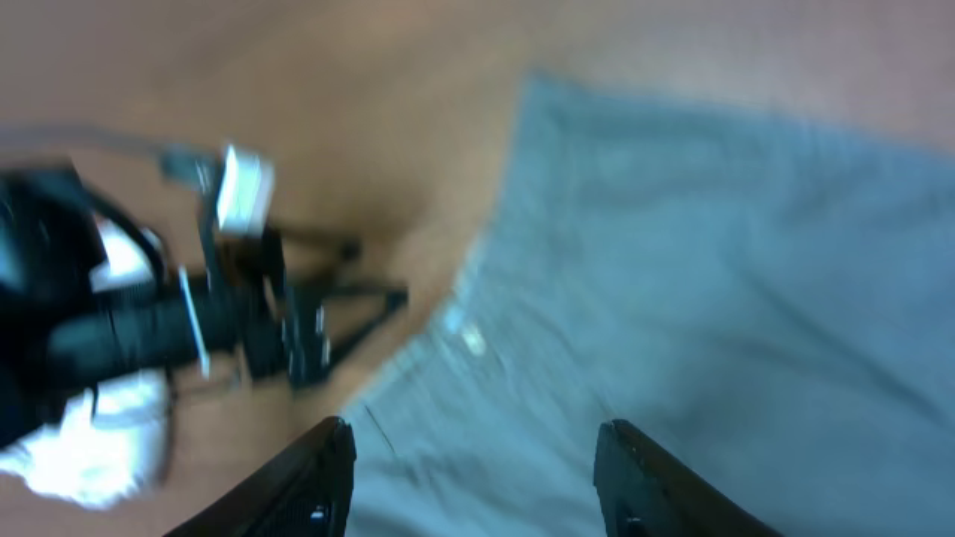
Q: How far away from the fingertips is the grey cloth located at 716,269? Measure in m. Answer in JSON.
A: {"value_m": 0.279}
